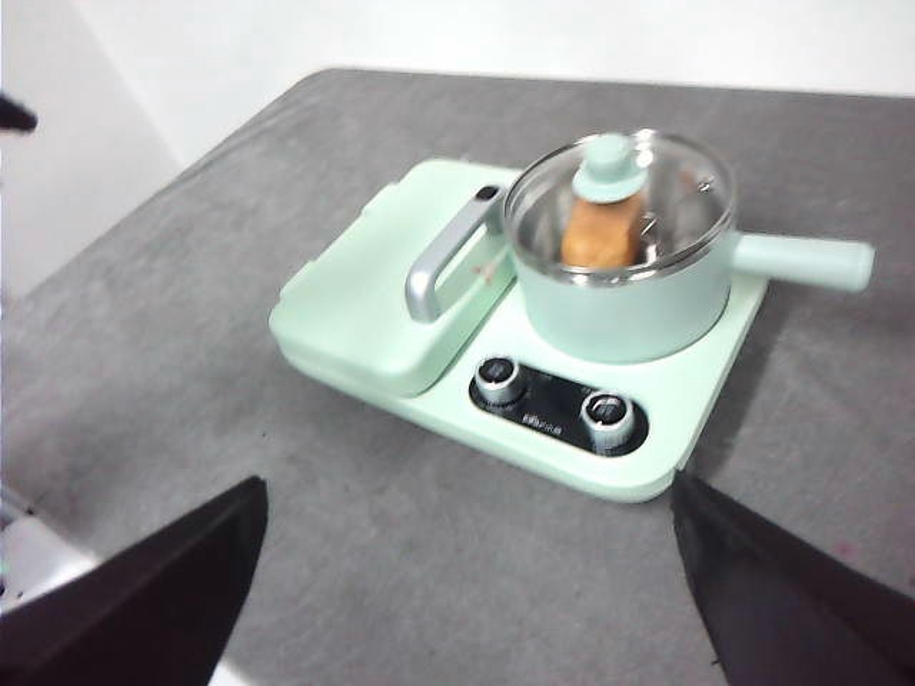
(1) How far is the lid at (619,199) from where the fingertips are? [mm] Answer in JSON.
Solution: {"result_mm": 341}
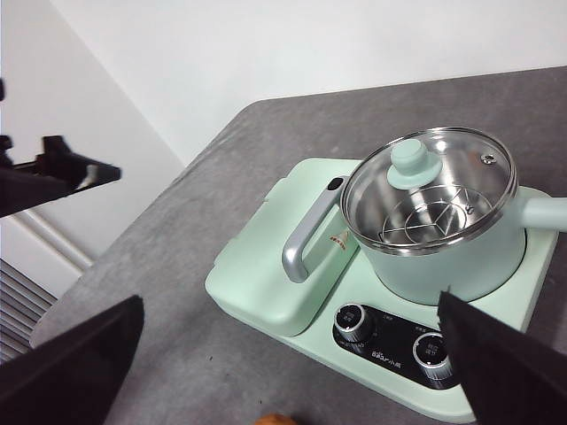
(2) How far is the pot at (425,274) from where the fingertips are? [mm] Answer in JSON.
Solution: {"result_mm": 255}
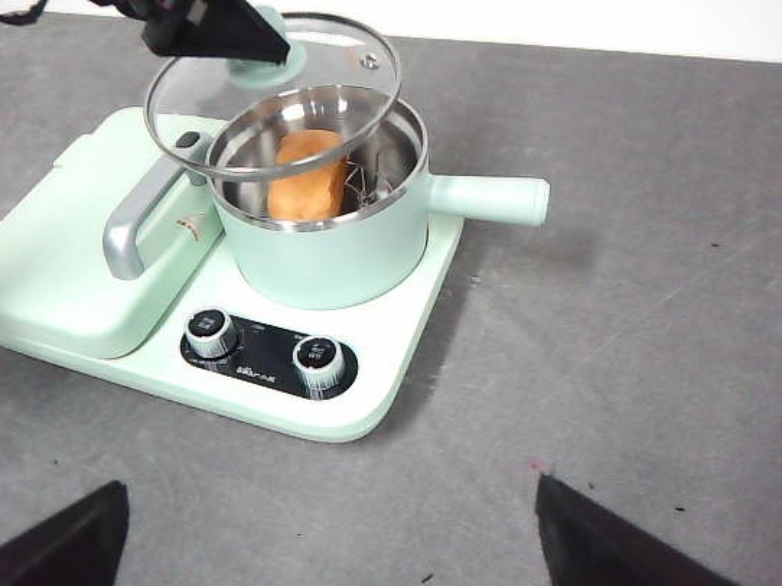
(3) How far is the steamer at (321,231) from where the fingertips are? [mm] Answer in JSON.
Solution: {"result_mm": 309}
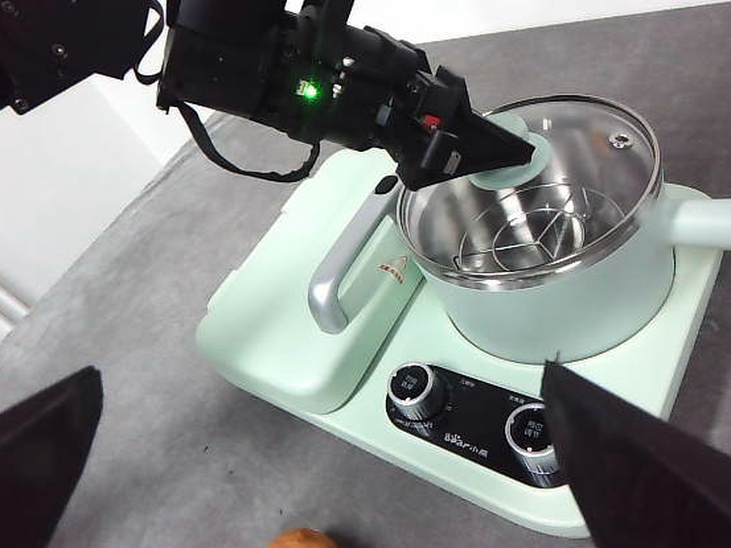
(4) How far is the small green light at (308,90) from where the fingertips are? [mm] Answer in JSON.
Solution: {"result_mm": 208}
